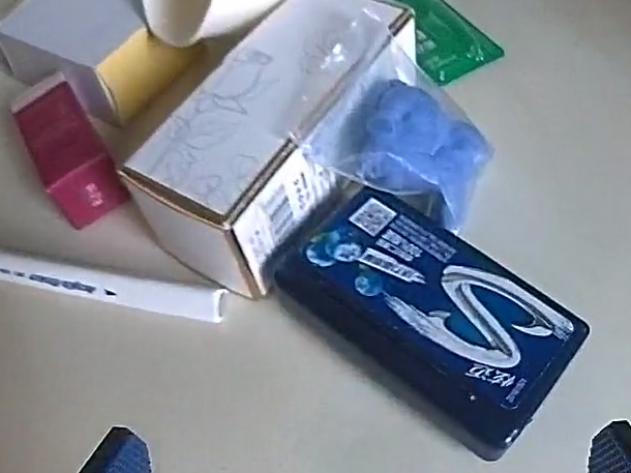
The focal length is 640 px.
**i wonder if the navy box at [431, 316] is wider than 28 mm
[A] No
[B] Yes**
B

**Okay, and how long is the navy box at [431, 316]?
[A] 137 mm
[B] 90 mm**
B

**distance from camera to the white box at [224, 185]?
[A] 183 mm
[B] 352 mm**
A

